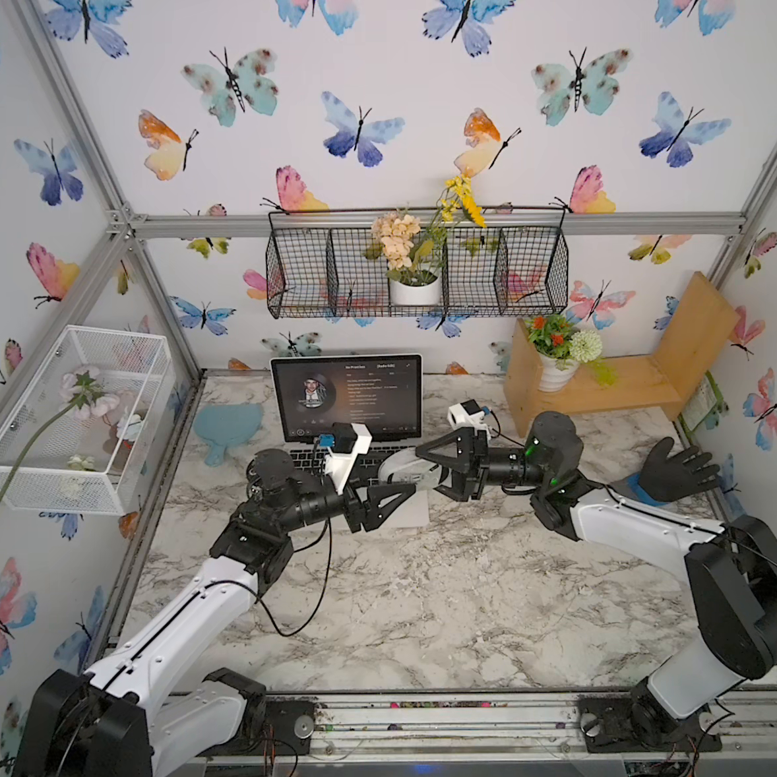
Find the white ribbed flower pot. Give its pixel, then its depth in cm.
(551, 380), 105.5 cm
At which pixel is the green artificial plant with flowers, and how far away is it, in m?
(556, 336), 0.976 m
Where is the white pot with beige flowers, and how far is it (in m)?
(411, 252), 0.849 m
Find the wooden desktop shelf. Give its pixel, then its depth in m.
(593, 388), 1.094 m
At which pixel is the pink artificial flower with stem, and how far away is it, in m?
(82, 394), 0.724 m
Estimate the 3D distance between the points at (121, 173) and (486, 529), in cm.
95.0
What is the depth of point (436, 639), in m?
0.840
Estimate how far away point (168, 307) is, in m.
1.102
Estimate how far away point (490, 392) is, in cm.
121.1
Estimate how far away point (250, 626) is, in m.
0.849
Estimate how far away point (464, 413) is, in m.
0.770
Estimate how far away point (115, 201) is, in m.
0.905
